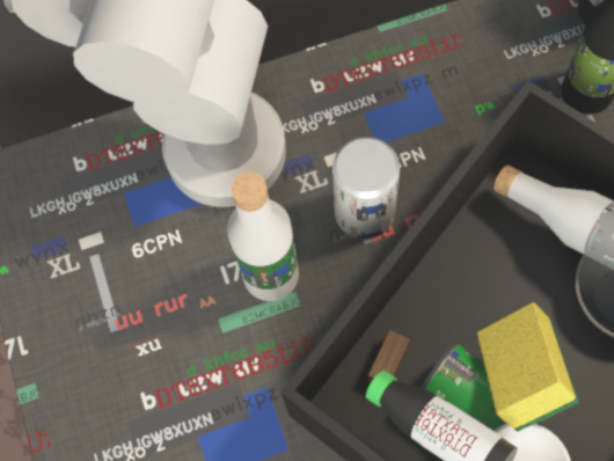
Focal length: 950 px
**how far apart the block at (x=389, y=356) and the bottle at (x=611, y=39)
(Unit: mm)**
They're about 384mm apart.

**Which is nearer in depth, the bottle at (x=611, y=39) or the spot at pixel (x=524, y=56)?**
The bottle at (x=611, y=39) is closer.

**distance the spot at pixel (x=418, y=287) and the spot at pixel (x=48, y=5)
(Unit: mm)**
Somewhere around 465mm.

**Estimate the camera's range to the block at (x=389, y=356). (Unit: mm)**
Approximately 953mm.

